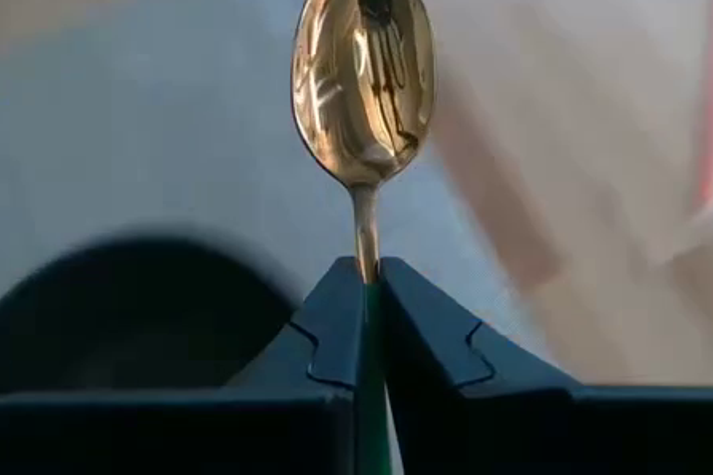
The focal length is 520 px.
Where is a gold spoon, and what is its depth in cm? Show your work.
Position in the image: (362, 61)
Opposite edges: (294, 117), (429, 117)
Apparent size = 429 - 294 = 135 px
Actual size ≈ 3.1 cm
Depth = focal length · actual size / apparent size = 520 · 3.1 / 135 = 11.9 cm
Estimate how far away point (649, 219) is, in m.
0.284
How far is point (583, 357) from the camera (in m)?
0.259
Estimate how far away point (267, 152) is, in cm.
30.1
